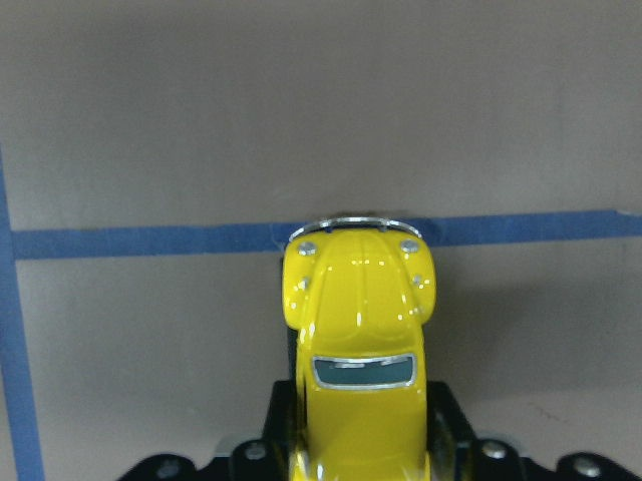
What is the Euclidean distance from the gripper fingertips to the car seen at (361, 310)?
42 millimetres
